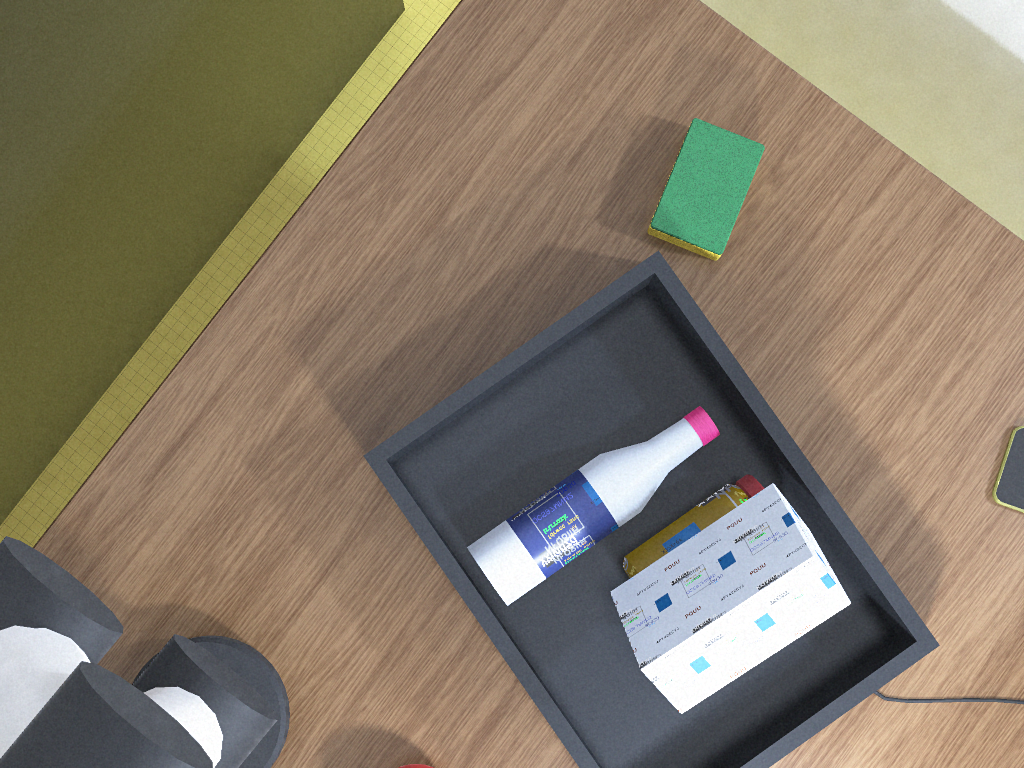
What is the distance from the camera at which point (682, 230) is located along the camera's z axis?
1595 millimetres

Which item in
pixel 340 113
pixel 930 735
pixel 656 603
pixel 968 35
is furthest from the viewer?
pixel 340 113

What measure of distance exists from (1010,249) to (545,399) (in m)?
0.429

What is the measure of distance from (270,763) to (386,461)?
274mm

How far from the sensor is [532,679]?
152.6cm

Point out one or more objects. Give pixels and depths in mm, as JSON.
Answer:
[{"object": "sponge", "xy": [706, 189], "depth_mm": 1598}, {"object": "bottle", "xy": [584, 508], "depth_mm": 1550}]

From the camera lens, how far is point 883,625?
160.2cm

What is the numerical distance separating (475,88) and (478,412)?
11.31 inches

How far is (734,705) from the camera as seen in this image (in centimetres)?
159.6

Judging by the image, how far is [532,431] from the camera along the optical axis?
1.615 meters

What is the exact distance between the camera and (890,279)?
1630 millimetres

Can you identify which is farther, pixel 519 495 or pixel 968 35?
pixel 968 35

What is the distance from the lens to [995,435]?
5.312 feet

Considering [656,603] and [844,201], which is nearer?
[656,603]

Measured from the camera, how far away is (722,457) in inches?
63.54

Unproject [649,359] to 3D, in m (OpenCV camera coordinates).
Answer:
(0.120, -0.021, 1.621)

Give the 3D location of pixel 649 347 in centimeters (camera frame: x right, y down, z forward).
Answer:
(12.0, -3.2, 162.2)

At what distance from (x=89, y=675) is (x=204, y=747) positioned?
0.740 feet
